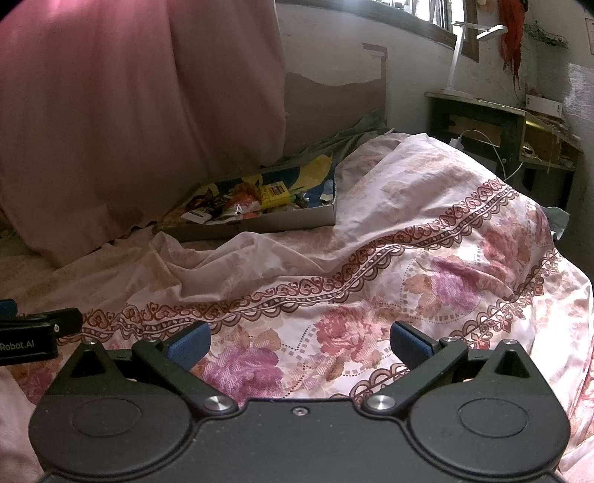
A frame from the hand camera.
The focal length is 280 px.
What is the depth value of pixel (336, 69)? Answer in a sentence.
The z-distance from the camera to pixel (336, 69) is 65.8 cm.
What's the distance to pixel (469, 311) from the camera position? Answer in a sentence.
Pixel (469, 311) appears at a camera distance of 30.4 cm.
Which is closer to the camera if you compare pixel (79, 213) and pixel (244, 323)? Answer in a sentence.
Measured from the camera, the closer of pixel (79, 213) and pixel (244, 323) is pixel (244, 323).
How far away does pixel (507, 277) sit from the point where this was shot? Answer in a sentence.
Pixel (507, 277) sits 33.8 cm from the camera.
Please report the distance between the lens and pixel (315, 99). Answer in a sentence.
The range from the camera to pixel (315, 99) is 68.6 cm.
